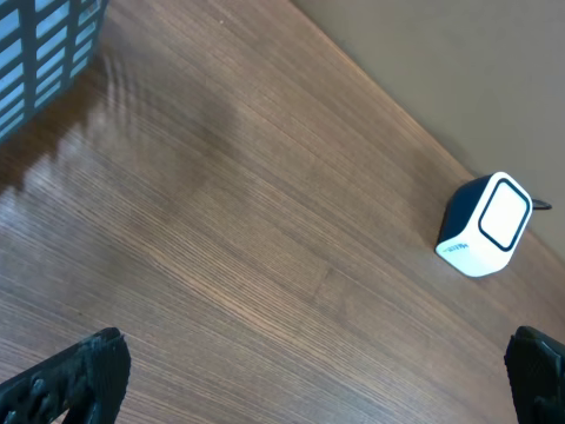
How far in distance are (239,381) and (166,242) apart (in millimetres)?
142

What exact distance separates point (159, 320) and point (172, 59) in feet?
0.859

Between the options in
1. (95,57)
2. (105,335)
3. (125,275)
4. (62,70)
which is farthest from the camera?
(95,57)

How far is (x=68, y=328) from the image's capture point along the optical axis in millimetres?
307

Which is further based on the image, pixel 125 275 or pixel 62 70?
pixel 125 275

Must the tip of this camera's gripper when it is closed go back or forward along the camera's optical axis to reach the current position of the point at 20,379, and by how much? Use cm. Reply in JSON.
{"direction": "back", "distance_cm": 2.2}

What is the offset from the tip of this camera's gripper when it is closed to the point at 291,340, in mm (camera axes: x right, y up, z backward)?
(1, -95, -288)

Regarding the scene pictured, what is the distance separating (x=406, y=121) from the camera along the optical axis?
55.0 cm

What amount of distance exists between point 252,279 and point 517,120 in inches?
16.21

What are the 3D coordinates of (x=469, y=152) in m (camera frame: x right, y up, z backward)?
(0.290, 0.092, -0.568)

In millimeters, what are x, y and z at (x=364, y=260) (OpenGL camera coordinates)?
(98, -58, -449)

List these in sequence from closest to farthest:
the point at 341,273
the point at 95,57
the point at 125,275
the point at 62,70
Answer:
the point at 62,70 → the point at 125,275 → the point at 95,57 → the point at 341,273

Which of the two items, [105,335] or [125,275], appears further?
[125,275]

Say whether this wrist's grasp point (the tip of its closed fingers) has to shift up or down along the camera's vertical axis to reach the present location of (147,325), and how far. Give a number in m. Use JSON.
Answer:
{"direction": "down", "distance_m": 0.061}

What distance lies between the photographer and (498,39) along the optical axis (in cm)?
42.4

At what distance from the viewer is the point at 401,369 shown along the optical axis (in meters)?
0.432

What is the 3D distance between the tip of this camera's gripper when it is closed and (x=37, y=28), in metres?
0.222

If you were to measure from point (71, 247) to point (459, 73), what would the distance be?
0.479m

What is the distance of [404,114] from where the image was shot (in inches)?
21.80

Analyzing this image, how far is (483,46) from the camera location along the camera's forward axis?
1.444 ft

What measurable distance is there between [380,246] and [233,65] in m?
0.275

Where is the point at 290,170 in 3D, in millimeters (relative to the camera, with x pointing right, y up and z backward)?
(10, 47, -437)

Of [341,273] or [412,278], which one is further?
[412,278]

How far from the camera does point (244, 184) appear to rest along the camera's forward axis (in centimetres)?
40.6

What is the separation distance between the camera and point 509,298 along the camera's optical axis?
552mm

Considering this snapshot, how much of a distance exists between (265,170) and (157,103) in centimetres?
12.6

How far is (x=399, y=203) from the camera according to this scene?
501 millimetres
